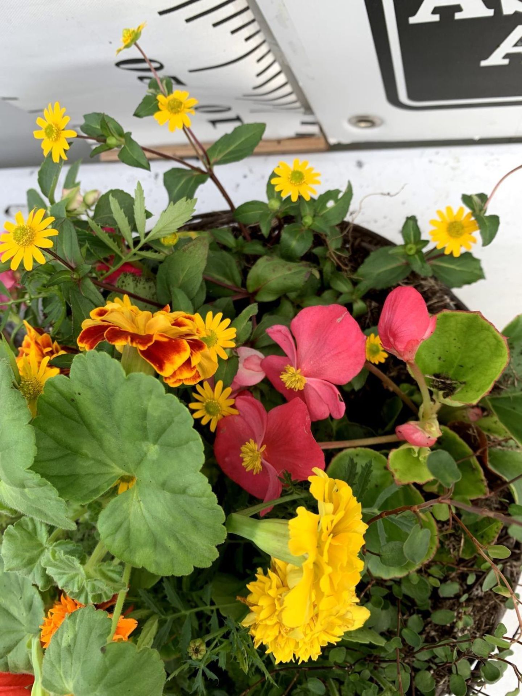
Who's closer to the camera, the pink begonia flower located at 266,446 or the yellow marigold flower located at 313,583? Answer in JSON. Answer: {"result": "yellow marigold flower"}
How much distance separates the camera from the orange marigold flower located at 152,339? Give it in inches. Answer in JSON. Answer: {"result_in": 11.5}
Range to point 448,48? Give it in inches. Answer in JSON. Answer: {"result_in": 16.5}
Point 448,48 to the pink begonia flower located at 266,446, how far? Give it in inches. Answer in JSON. Answer: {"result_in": 8.7}
How far are the orange marigold flower located at 152,339 and the green leaf located at 135,451 from each other? Give it in inches. Answer in JSON. Answer: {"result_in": 1.8}
What depth would a depth sensor at the camera report for the green leaf located at 135,451? Give it in inches. Answer in JSON. Answer: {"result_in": 12.2}
Check if point 470,432 is closer to camera than point 268,66. Answer in JSON. Answer: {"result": true}
